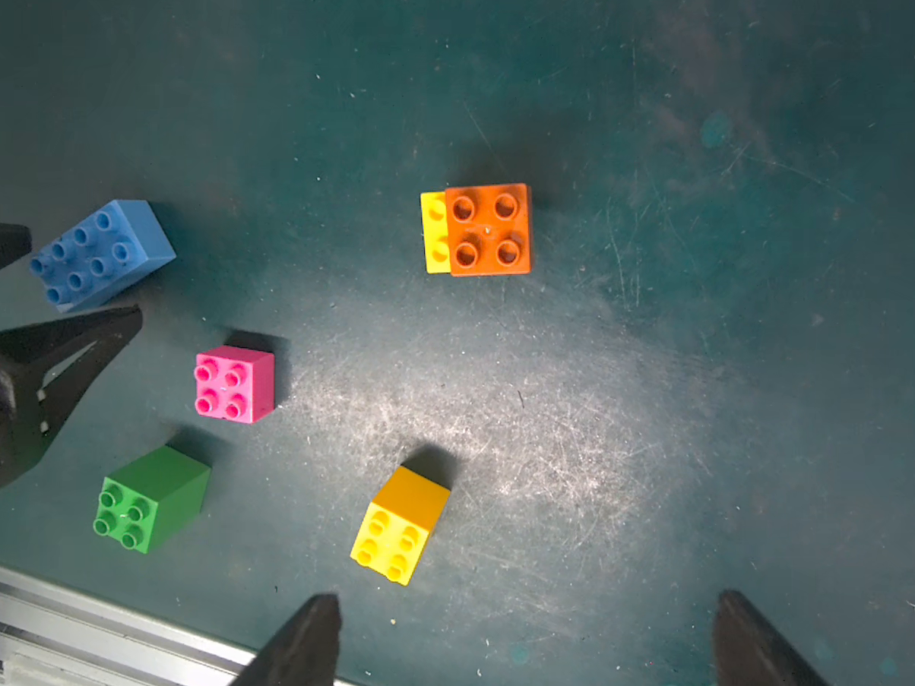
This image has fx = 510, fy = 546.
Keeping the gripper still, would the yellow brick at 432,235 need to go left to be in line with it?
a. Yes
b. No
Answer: b. No
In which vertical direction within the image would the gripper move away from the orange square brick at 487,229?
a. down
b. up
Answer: a. down
